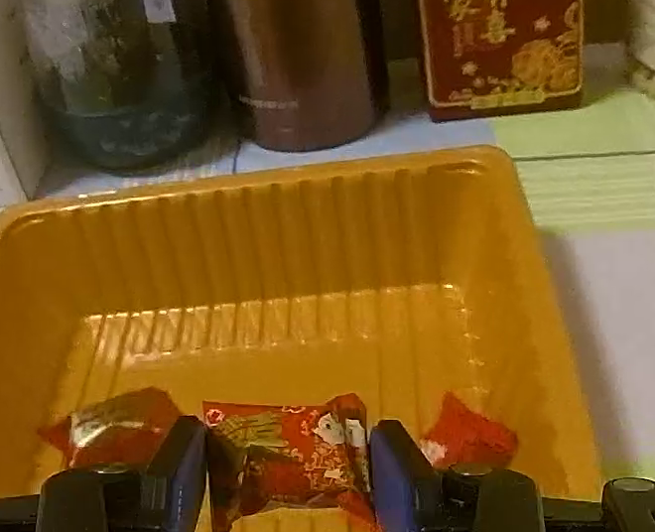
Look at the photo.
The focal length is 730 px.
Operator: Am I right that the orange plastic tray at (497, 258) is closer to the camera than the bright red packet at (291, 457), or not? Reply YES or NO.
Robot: NO
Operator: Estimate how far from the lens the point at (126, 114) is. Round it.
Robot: 45cm
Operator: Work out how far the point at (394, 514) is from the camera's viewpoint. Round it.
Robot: 10cm
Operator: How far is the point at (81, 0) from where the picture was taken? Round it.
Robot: 40cm
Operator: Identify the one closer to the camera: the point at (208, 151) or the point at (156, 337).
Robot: the point at (156, 337)
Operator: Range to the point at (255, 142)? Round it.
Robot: 50cm
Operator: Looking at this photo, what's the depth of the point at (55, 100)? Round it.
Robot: 45cm
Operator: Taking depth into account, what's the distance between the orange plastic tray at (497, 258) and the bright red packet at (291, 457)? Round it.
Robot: 20cm
